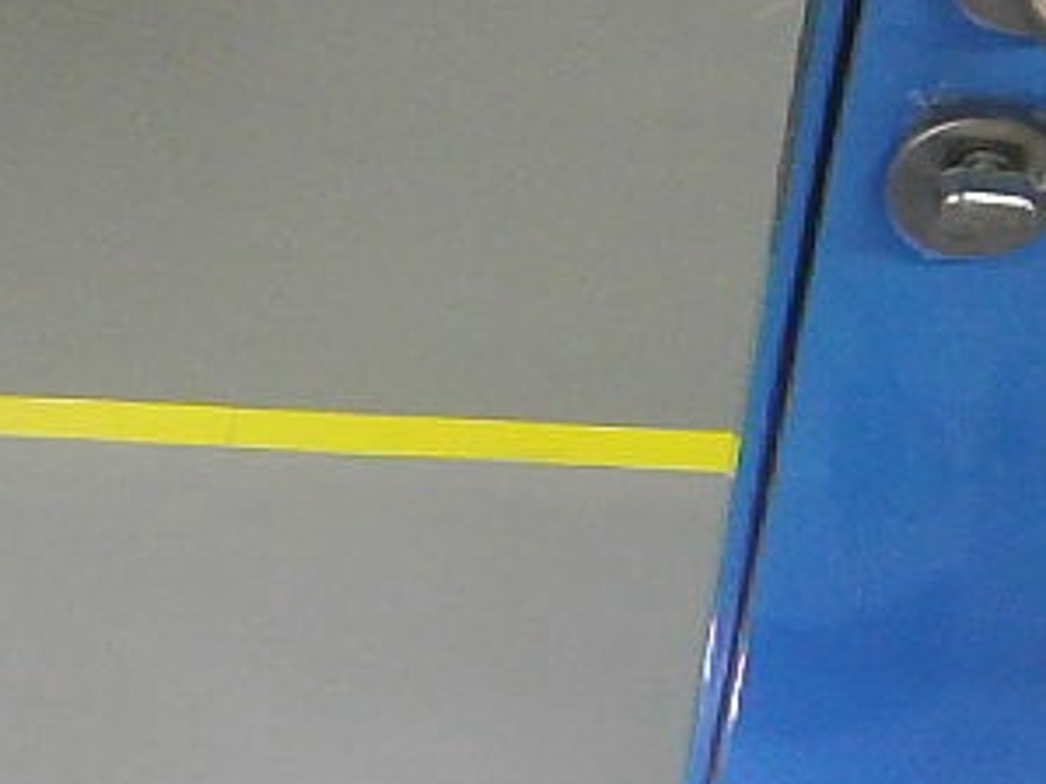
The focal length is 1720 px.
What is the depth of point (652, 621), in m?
1.59
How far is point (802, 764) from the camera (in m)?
0.78
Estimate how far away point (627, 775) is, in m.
1.50
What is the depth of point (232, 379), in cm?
180.5
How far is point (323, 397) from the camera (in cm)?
179.3
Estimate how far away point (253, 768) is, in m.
1.50
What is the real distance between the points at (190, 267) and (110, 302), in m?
0.10
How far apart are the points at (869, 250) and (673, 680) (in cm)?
101.5
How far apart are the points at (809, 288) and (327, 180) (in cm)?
152.1
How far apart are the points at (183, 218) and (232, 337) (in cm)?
19.6
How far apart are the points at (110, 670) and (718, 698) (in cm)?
91.2
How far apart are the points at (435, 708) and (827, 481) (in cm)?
94.3
